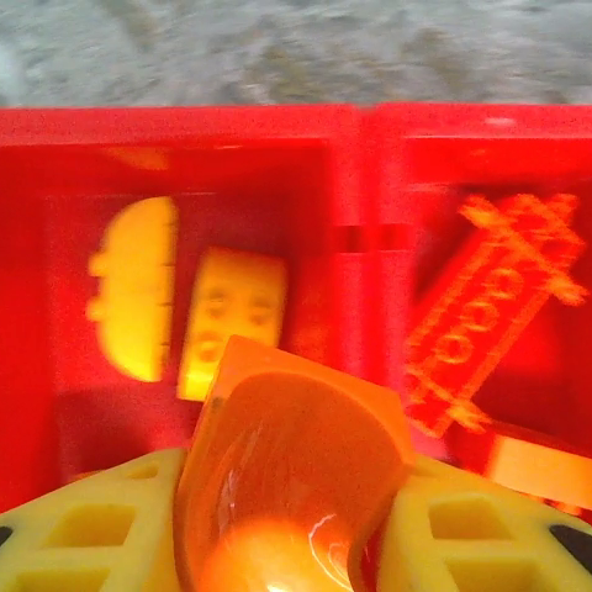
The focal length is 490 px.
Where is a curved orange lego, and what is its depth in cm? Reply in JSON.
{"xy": [300, 459], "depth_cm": 7.7}
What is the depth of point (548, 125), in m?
0.13
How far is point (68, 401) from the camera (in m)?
0.20
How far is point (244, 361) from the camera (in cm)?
7.8
